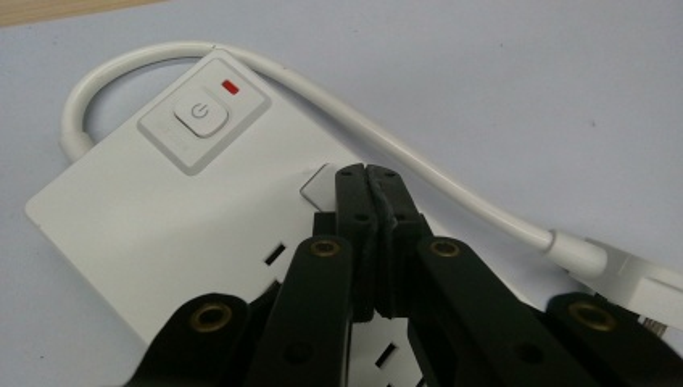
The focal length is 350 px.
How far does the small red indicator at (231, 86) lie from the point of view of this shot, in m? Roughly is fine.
0.12 m
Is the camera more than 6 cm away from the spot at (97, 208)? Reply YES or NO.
YES
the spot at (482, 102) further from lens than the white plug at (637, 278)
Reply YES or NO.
YES
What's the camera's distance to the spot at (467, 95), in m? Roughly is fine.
0.16 m
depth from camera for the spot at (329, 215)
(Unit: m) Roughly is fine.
0.09 m
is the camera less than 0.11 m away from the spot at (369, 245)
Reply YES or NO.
YES
